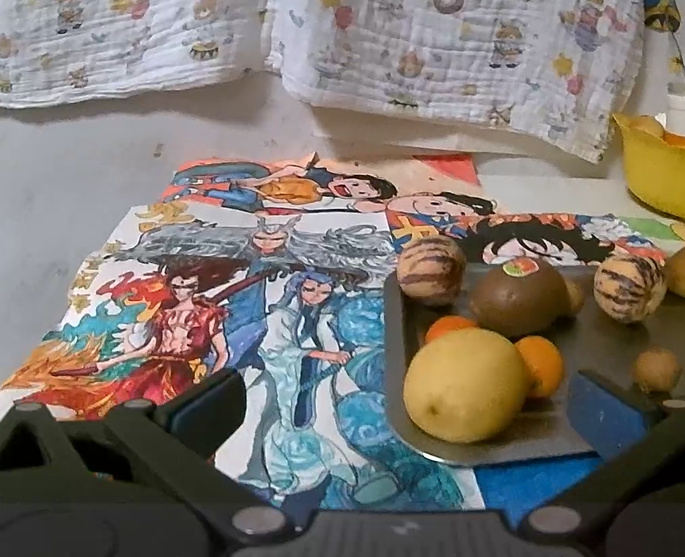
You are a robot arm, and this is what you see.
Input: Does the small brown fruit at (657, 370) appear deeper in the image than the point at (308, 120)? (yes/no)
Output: no
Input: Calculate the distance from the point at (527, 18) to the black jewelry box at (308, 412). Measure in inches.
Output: No black jewelry box in view, so I can't say.
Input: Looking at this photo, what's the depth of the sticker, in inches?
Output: about 11.7 inches
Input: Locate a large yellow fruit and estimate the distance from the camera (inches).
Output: (464, 383), 8.2 inches
